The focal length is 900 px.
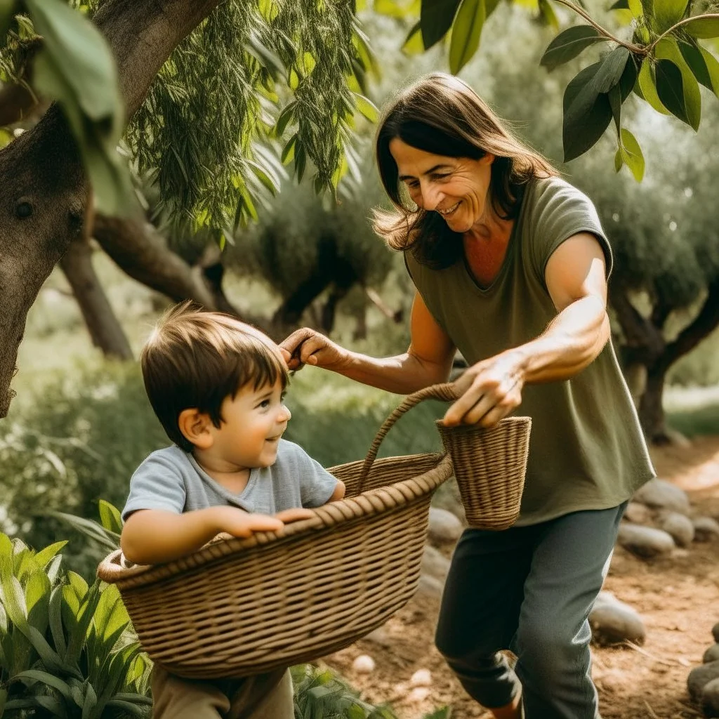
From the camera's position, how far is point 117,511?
9.82ft

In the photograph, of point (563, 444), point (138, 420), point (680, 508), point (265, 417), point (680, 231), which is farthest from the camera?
point (680, 231)

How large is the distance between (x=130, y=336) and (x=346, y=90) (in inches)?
688

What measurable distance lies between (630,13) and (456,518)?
369 cm

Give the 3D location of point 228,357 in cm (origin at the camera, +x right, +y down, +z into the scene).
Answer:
(-25, 0, 169)

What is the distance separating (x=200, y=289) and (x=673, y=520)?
3690 mm

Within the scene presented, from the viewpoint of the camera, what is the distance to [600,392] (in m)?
2.11

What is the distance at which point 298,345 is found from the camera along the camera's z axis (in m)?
2.18

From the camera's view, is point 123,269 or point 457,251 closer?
point 457,251

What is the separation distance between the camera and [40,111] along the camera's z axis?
3.81 m

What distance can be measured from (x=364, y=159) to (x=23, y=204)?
574cm

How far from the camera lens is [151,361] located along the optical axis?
174 centimetres

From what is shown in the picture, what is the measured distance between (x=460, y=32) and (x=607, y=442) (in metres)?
1.04

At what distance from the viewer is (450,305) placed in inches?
90.4

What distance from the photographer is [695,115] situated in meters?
1.71

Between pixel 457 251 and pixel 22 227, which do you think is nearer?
pixel 22 227

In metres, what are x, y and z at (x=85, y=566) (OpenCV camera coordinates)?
(-1.16, 0.87, 3.81)

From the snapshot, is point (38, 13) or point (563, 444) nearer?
point (38, 13)

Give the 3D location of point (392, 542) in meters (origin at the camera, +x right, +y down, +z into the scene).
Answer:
(0.06, 0.32, 1.58)

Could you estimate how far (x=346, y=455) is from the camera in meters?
5.32

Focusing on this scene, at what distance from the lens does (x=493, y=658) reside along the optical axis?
2422 millimetres

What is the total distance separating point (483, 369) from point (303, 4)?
122cm

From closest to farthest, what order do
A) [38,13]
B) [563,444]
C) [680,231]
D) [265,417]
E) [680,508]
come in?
[38,13] → [265,417] → [563,444] → [680,508] → [680,231]
